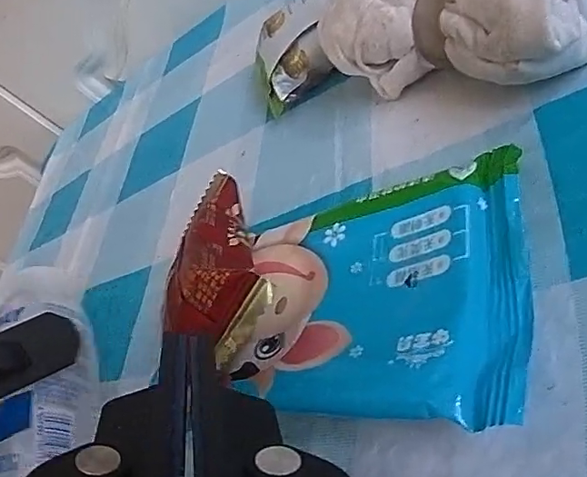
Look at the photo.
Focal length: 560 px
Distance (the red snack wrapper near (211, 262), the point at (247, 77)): 158 mm.
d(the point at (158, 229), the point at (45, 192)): 211 mm.
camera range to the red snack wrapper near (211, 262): 151 mm.
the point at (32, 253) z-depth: 369 mm.
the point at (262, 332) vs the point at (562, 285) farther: The point at (262, 332).
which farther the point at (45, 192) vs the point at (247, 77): The point at (45, 192).
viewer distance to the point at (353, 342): 132 mm.
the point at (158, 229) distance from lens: 259 mm.
